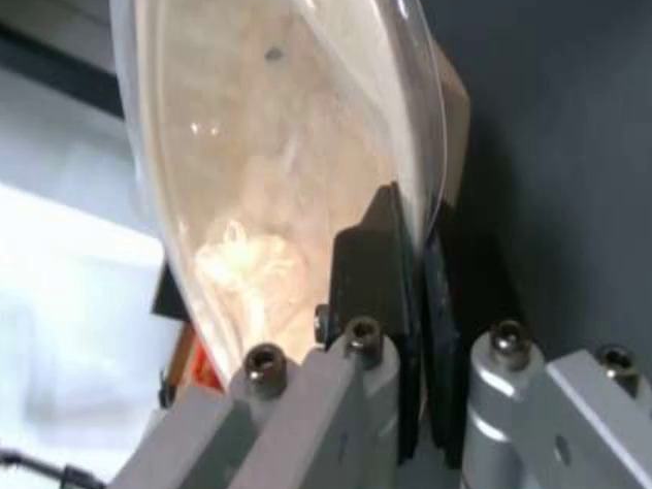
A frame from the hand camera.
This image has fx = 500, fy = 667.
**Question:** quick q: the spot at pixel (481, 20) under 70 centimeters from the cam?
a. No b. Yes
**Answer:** b

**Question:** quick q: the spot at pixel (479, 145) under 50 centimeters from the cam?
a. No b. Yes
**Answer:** b

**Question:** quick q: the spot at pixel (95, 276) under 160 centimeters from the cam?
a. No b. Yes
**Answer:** b

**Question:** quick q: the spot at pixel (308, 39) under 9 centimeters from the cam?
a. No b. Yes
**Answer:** a

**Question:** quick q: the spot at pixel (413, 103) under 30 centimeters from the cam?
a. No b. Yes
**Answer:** b

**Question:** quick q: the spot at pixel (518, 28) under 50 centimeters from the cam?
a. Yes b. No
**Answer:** a

